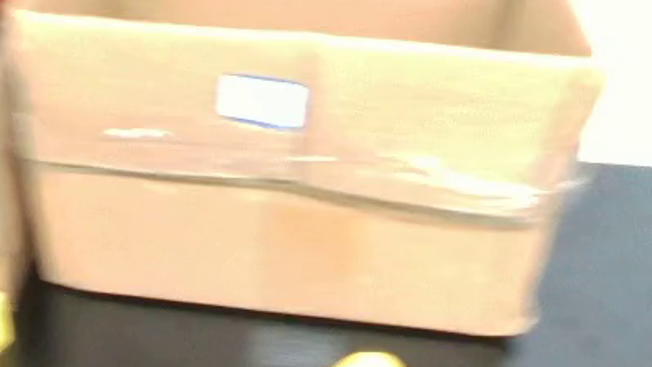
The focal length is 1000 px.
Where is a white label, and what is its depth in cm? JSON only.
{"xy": [265, 102], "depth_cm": 47.4}
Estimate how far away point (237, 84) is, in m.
0.470
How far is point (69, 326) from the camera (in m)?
0.565
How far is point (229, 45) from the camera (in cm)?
45.8
